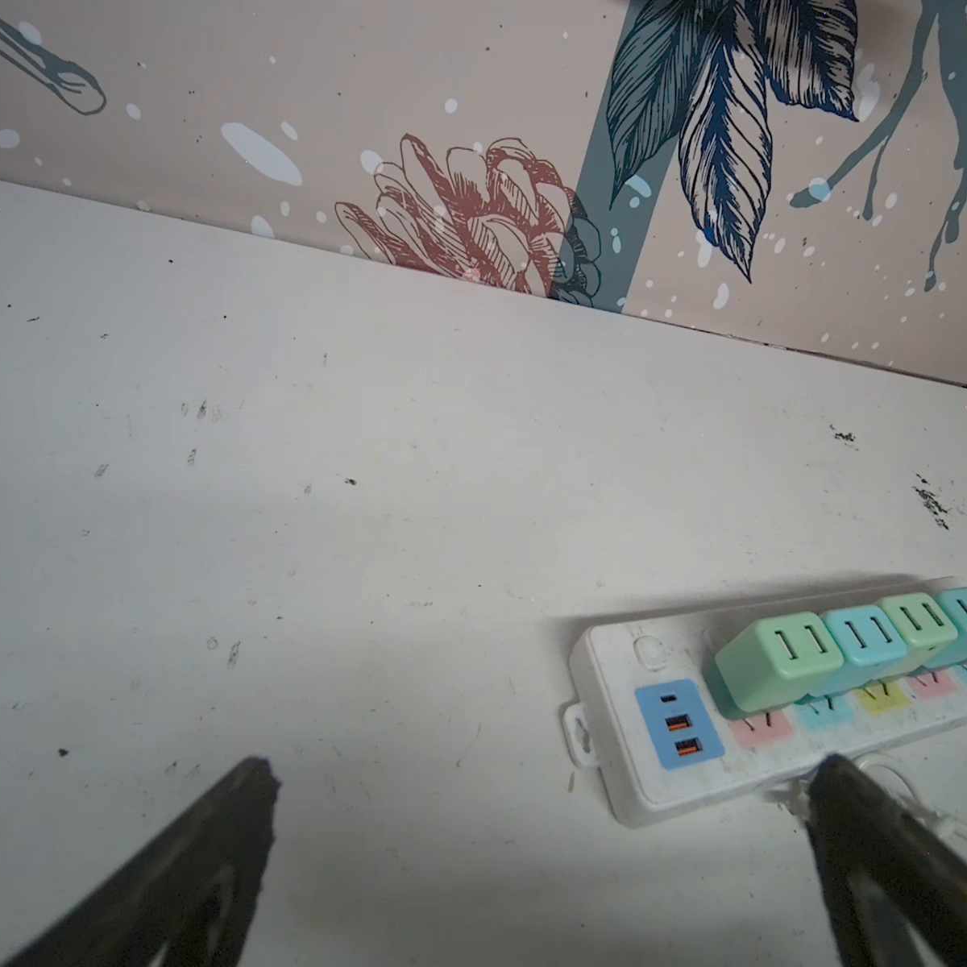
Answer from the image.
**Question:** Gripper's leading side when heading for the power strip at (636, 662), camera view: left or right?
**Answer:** right

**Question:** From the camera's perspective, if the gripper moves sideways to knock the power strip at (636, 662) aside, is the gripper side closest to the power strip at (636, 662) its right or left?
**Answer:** right

